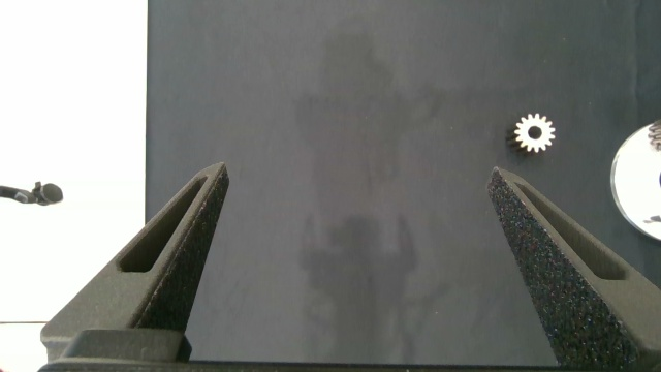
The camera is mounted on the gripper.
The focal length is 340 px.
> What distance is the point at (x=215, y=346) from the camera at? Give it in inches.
Roughly 16.0 inches.
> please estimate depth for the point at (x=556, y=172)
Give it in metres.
About 0.380 metres.
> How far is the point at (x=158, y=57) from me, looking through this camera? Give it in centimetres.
Roughly 43.7 centimetres.
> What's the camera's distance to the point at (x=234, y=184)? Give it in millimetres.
Approximately 417 millimetres.
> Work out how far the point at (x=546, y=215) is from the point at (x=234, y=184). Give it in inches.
Straight line: 14.5 inches.
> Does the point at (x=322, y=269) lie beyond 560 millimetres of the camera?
No
